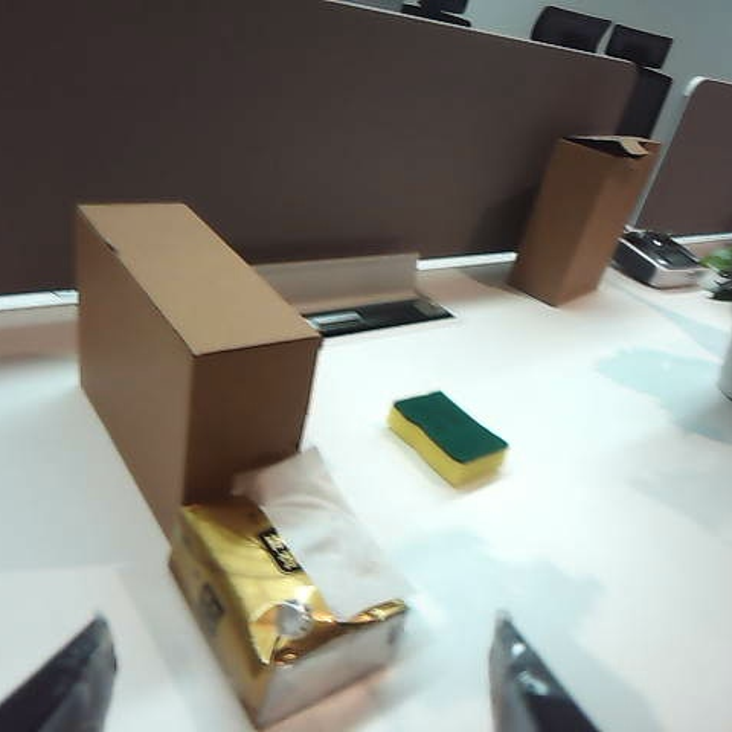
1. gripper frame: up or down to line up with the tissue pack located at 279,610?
down
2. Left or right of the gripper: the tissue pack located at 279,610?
left
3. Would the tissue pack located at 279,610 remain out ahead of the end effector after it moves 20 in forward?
no
